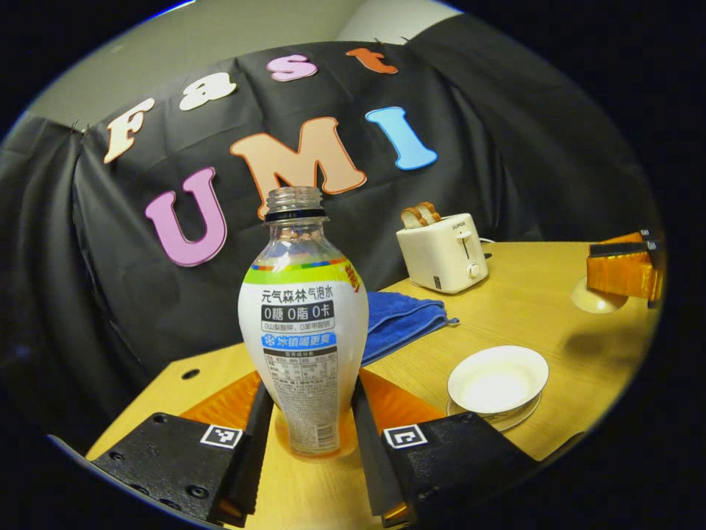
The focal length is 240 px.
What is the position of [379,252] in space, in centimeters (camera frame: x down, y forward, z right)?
(-4.4, 71.2, 8.0)

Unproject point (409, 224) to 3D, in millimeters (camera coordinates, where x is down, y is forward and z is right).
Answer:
(-108, 548, 139)

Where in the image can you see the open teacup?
(498, 378)

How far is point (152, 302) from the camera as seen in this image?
483mm

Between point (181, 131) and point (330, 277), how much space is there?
0.850 metres

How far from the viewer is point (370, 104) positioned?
0.703 metres

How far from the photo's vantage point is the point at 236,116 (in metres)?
0.555

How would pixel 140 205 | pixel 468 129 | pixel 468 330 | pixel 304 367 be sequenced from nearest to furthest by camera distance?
pixel 304 367 < pixel 468 330 < pixel 140 205 < pixel 468 129

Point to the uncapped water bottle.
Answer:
(304, 330)

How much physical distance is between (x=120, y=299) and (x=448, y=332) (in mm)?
835

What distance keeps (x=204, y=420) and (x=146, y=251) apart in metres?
0.679

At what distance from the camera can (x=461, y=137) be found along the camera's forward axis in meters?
0.794

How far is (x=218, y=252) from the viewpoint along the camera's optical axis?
560 mm

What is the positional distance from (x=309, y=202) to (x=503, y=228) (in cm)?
108.1

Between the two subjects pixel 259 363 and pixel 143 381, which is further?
pixel 143 381

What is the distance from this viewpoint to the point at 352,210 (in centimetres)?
67.7

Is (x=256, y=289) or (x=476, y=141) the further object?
(x=476, y=141)

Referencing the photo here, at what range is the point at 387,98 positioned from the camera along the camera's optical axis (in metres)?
0.719

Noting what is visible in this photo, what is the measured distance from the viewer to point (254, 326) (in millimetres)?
84
